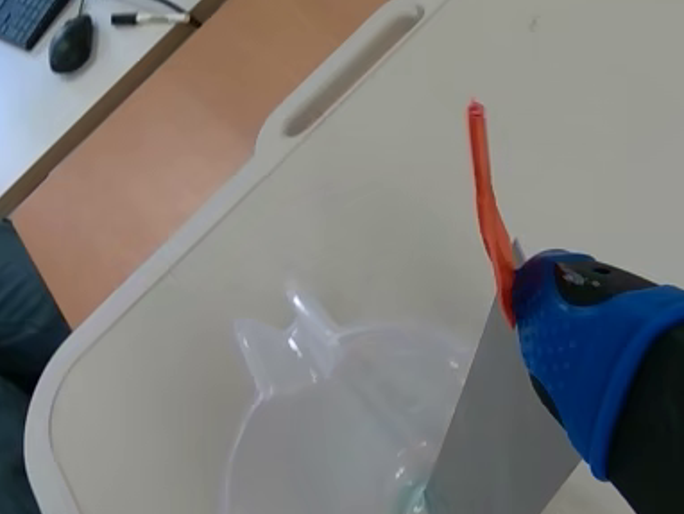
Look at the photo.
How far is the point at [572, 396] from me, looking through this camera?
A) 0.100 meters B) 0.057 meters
A

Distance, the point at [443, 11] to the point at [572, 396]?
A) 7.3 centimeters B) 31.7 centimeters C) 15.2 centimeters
B

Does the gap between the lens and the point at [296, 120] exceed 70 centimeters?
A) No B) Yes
A

